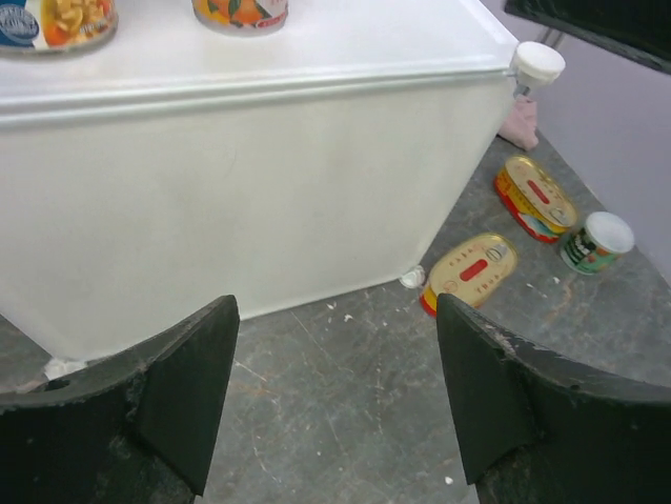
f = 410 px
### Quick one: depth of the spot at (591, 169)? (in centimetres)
73.4 cm

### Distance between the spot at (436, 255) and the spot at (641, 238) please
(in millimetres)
371 mm

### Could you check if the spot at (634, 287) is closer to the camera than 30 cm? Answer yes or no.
no

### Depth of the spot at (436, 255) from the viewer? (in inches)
22.6 in

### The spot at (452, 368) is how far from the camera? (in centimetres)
12.6 cm

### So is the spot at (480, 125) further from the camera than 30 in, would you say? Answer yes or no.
no

